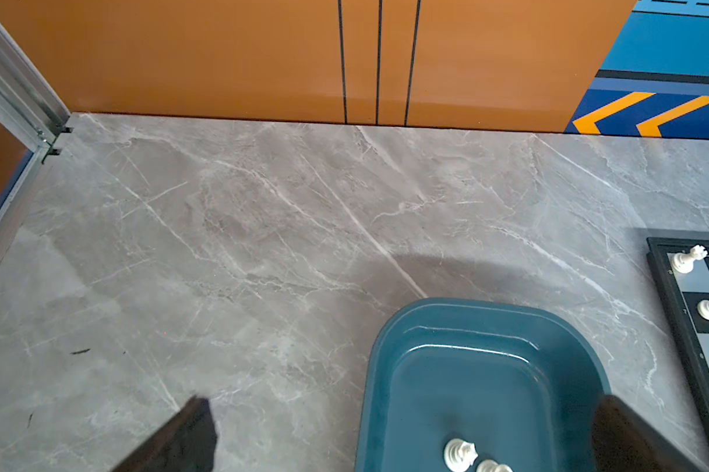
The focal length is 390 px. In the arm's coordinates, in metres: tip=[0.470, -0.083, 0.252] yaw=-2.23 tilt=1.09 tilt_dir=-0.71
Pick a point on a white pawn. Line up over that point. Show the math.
White pawn: pixel (685, 259)
Spot straight below the gripper: (371, 470)
Offset right in the picture ≈ 0.307 m
Offset up in the picture ≈ 0.165 m
Picture right, in the arm's axes = (cos(yaw), sin(yaw)) = (cos(-2.23), sin(-2.23)) = (-0.612, -0.790)
Picture up, in the arm's axes = (-sin(yaw), cos(yaw)) = (0.790, -0.612)
Move = offset right · picture right + offset up · picture up = 0.307 · (-0.612, -0.790) + 0.165 · (0.790, -0.612) = (-0.058, -0.344) m
Target = tip + move = (0.470, -0.083) + (-0.058, -0.344) = (0.412, -0.427) m
Length of the move = √((-0.058)² + (-0.344)²) = 0.349 m
Lined up before the move (within 0.02 m)? 0.349 ≥ 0.02, so no
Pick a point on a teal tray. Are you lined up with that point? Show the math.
Teal tray: pixel (487, 373)
Spot straight below the gripper: (371, 470)
Offset right in the picture ≈ 0.093 m
Offset up in the picture ≈ 0.063 m
Picture right, in the arm's axes = (cos(yaw), sin(yaw)) = (cos(-2.23), sin(-2.23)) = (-0.612, -0.790)
Picture up, in the arm's axes = (-sin(yaw), cos(yaw)) = (0.790, -0.612)
Move = offset right · picture right + offset up · picture up = 0.093 · (-0.612, -0.790) + 0.063 · (0.790, -0.612) = (-0.007, -0.112) m
Target = tip + move = (0.470, -0.083) + (-0.007, -0.112) = (0.463, -0.195) m
Length of the move = √((-0.007)² + (-0.112)²) = 0.112 m
Lined up (within 0.02 m)? 0.112 ≥ 0.02, so no
